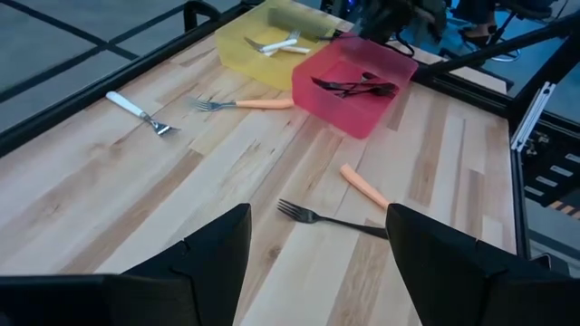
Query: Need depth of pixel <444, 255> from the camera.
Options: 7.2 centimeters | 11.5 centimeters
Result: 7.2 centimeters
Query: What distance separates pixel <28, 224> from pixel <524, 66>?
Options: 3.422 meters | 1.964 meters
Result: 3.422 meters
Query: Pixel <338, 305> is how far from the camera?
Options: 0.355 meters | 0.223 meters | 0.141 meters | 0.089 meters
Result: 0.355 meters
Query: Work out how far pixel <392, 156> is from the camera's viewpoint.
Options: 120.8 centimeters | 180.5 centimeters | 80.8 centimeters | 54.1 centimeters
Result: 54.1 centimeters
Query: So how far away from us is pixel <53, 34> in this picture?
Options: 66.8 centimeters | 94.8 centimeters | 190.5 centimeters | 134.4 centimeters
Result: 190.5 centimeters
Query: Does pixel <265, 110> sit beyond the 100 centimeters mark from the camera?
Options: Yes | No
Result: No
